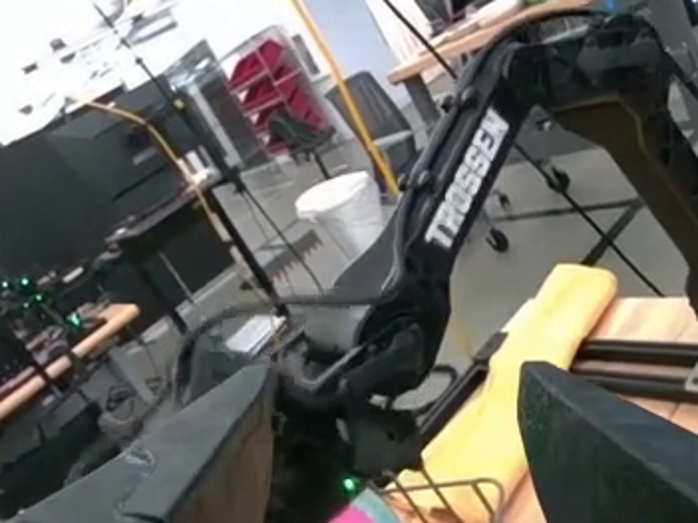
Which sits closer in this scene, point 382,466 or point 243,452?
point 243,452

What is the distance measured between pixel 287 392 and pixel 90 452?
2669 millimetres

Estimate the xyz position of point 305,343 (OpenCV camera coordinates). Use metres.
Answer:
(-0.028, 0.052, 0.406)

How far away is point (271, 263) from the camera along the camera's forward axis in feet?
12.30

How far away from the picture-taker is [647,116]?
1.454ft

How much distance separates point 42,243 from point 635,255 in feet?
8.41

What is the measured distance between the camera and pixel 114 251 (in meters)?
2.92

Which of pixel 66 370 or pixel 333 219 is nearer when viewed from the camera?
pixel 66 370

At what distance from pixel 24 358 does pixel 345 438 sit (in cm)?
247.5

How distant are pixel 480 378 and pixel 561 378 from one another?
0.83 meters

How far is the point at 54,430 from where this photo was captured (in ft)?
8.88

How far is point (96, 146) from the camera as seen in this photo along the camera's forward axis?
9.238 feet

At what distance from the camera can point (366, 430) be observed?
35.9cm

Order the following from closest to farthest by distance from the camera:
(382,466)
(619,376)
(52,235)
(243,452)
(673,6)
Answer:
1. (243,452)
2. (382,466)
3. (619,376)
4. (673,6)
5. (52,235)

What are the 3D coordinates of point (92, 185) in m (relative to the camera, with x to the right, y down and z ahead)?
(-1.135, -0.332, 2.843)

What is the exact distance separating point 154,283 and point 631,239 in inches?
86.40

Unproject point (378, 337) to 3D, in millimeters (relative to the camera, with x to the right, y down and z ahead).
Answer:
(17, 44, 374)

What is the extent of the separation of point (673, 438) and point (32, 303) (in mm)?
2946

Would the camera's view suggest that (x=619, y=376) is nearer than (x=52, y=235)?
Yes

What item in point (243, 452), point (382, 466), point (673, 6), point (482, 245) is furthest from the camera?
point (482, 245)

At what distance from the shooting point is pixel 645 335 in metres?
0.81

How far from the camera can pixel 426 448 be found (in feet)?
2.73

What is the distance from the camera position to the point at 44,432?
2.69 m
